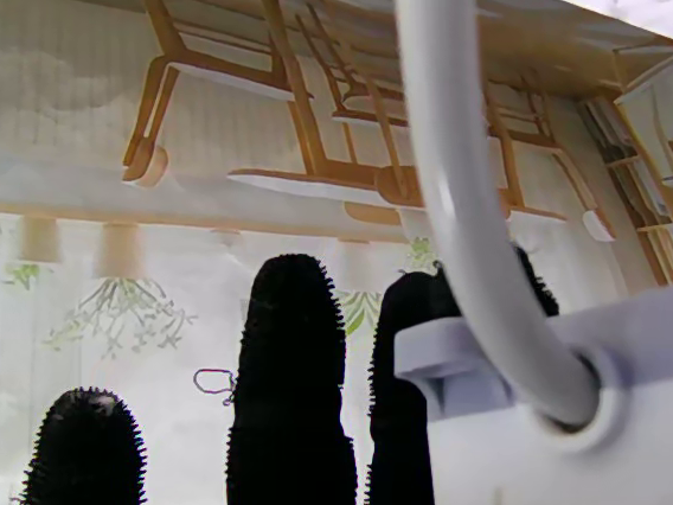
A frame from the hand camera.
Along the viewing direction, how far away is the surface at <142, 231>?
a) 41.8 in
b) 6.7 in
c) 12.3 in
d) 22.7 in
d) 22.7 in
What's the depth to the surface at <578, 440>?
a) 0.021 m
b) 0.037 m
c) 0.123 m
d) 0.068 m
d) 0.068 m
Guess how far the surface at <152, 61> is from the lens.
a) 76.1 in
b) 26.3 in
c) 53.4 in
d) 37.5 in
b) 26.3 in
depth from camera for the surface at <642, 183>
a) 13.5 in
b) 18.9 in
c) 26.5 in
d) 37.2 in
d) 37.2 in
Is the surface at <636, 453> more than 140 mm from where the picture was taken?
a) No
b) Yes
a) No
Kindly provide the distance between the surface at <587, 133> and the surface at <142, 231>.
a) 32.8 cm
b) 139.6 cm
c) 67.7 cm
c) 67.7 cm
